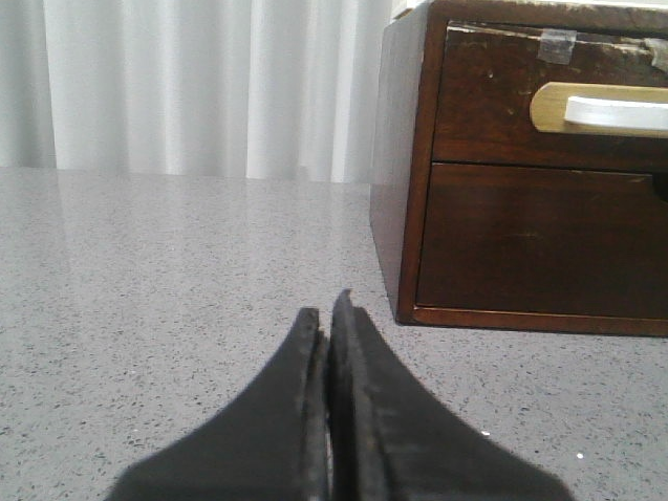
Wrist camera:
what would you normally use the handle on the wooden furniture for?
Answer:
pulling it open
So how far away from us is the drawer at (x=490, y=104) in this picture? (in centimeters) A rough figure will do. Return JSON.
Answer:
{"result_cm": 31}
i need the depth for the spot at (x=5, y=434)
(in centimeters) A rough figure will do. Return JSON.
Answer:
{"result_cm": 24}
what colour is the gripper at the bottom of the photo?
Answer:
dark grey, almost black
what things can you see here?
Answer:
a brown wooden cabinet with a handle, a speckled grey surface, a pale ridged backdrop and a dark gripper.
